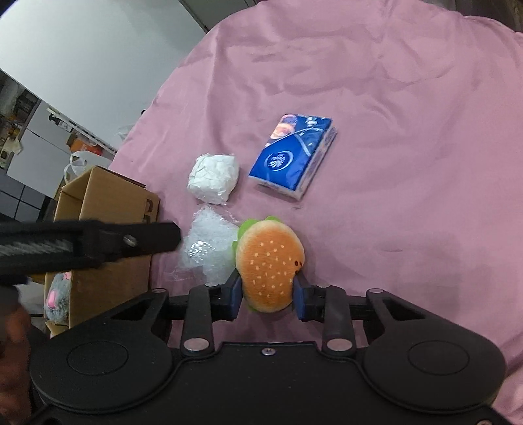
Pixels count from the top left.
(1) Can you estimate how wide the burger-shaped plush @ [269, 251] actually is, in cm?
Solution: 4 centimetres
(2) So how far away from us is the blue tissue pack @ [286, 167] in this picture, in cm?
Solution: 18 centimetres
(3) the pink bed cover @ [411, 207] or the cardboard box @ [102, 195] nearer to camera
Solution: the pink bed cover
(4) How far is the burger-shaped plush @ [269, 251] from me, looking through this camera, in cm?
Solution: 13 centimetres
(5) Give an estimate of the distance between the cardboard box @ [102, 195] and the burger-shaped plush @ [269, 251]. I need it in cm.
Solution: 18 centimetres
